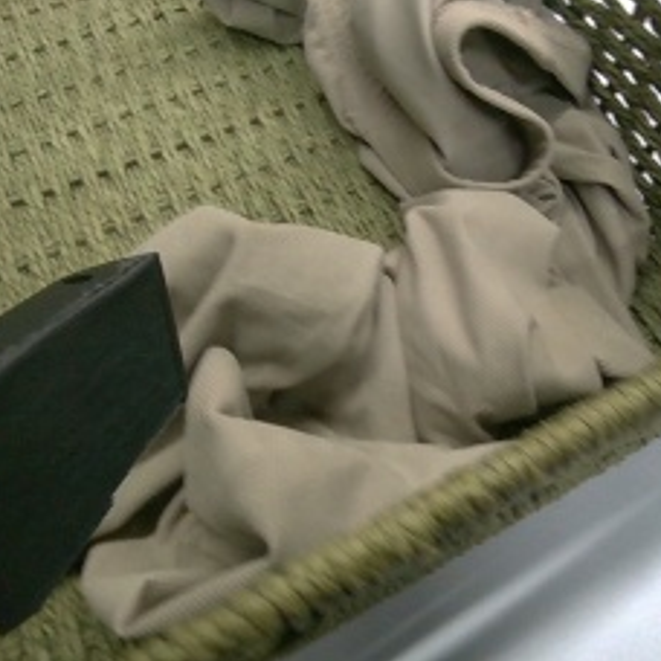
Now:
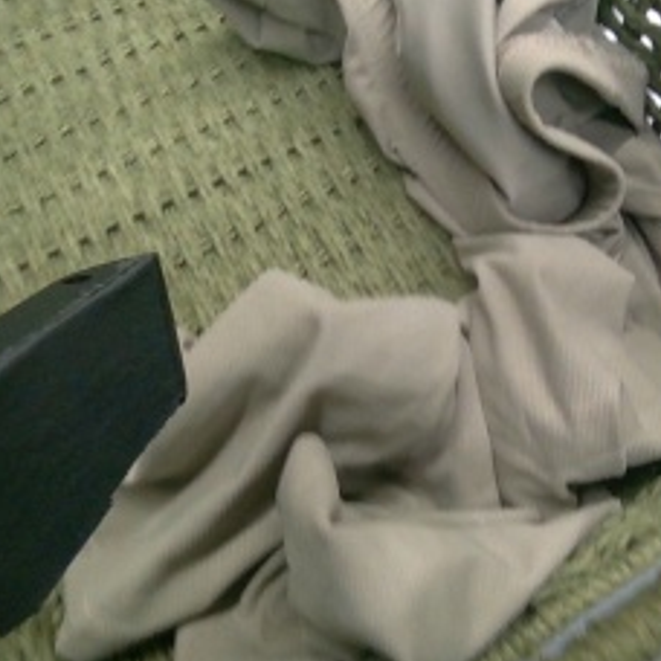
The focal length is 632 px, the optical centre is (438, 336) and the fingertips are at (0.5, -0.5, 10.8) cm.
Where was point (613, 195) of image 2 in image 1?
[543, 154]
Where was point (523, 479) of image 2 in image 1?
[437, 414]
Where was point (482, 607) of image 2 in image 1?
[366, 507]
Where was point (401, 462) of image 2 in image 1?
[321, 396]
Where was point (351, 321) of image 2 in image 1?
[265, 239]
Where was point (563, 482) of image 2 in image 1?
[474, 415]
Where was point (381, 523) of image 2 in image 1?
[275, 424]
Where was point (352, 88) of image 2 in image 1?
[311, 60]
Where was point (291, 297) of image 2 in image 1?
[214, 220]
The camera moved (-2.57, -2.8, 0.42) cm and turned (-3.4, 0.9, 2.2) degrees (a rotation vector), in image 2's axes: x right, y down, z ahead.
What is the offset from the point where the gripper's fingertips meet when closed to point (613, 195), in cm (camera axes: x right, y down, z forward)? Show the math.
Match in image 1: (543, 154)
Lens distortion: small
Corrected for the turn = (543, 154) rotated by (3.4, -0.9, -2.2) degrees = (527, 109)
Shift in x = 527 - 613 = -86 px
Pixels from centre = 527 - 438 = 89 px
Depth = (focal length * move right - pixels from centre * move ahead) / shift = (632 * (-2.57) - 89 * 0.42) / (-86) = (-1624.24 - 37.38) / (-86) = -1661.62 / (-86) = 19.3 cm
Right of the camera = (x - centre x) * depth / focal length = (613 - 438) * 19.3 / 632 = 5.3 cm
Down from the camera = (y - centre y) * depth / focal length = (195 - 336) * 19.3 / 632 = -4.3 cm
Offset = (right, down, depth) - fingertips = (5.3, -4.3, 19.3) - (0.5, -0.5, 10.8) = (4.8, -3.8, 8.5) cm
If I closed now, would that point be between the fingertips? no
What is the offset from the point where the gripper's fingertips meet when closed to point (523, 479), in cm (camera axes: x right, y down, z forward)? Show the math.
Match in image 1: (437, 414)
Lens distortion: small
Corrected for the turn = (437, 414) rotated by (3.4, -0.9, -2.2) degrees = (429, 376)
Shift in y = 376 - 479 = -103 px
Pixels from centre = 376 - 336 = 40 px
Depth = (focal length * move down - pixels from centre * move ahead) / shift = (632 * (-2.8) - 40 * 0.42) / (-103) = (-1769.6 - 16.8) / (-103) = -1786.4 / (-103) = 17.3 cm
Right of the camera = (x - centre x) * depth / focal length = (523 - 438) * 17.3 / 632 = 2.3 cm
Down from the camera = (y - centre y) * depth / focal length = (479 - 336) * 17.3 / 632 = 3.9 cm
Offset = (right, down, depth) - fingertips = (2.3, 3.9, 17.3) - (0.5, -0.5, 10.8) = (1.8, 4.4, 6.5) cm
If I closed now, would that point be between the fingertips? no
